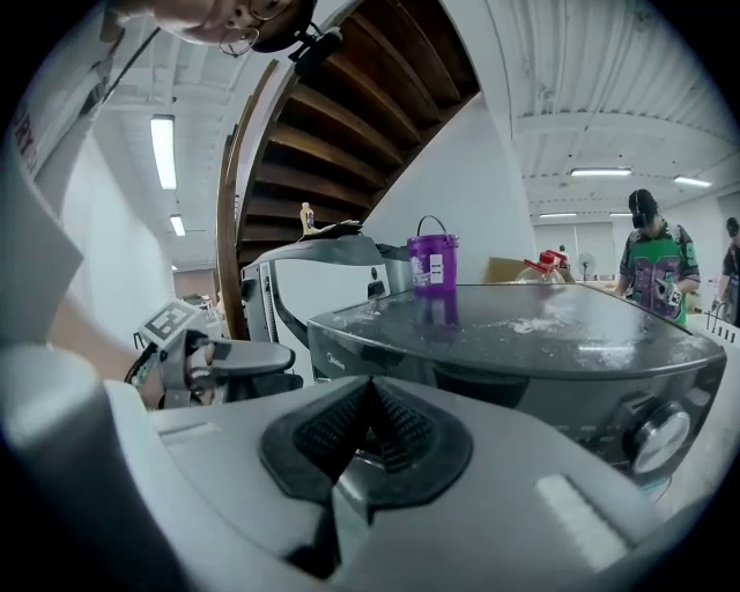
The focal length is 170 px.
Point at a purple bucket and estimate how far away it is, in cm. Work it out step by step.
Pixel: (433, 253)
Edges: (409, 255), (456, 255)
Size in the image = 456 − 409 = 47 px
True size ≈ 13.8 cm
Distance = focal length × true size ÷ size in the image = 170 × 13.8 ÷ 47 = 49.9 cm
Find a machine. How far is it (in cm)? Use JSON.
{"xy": [479, 338], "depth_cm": 16.7}
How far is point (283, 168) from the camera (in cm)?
101.3
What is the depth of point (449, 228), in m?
1.402
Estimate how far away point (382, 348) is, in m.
0.184
